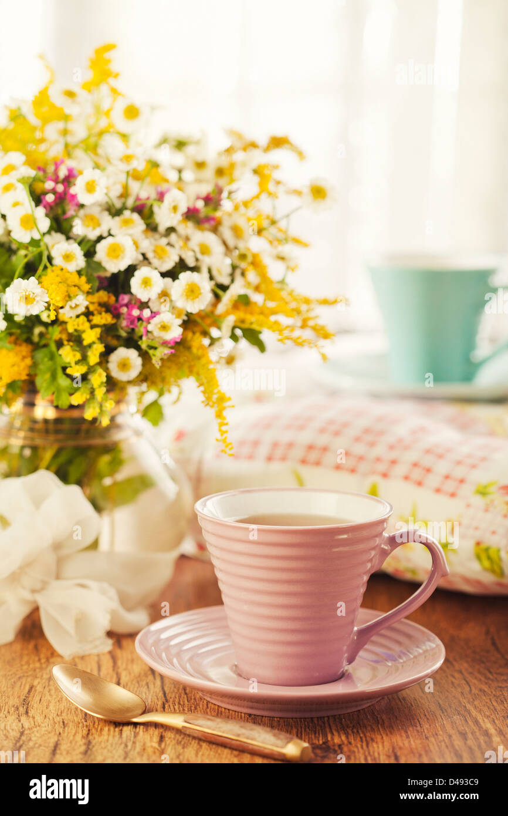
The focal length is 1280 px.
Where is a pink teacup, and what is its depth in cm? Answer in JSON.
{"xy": [302, 577], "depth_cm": 59.7}
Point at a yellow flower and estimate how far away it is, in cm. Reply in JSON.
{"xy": [197, 370], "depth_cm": 70.3}
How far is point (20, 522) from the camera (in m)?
0.69
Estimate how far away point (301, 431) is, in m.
0.83
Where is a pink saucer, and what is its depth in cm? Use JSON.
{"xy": [223, 687], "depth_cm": 58.8}
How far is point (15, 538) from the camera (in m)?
0.69
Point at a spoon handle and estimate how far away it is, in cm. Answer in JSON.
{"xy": [235, 734], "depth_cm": 56.9}
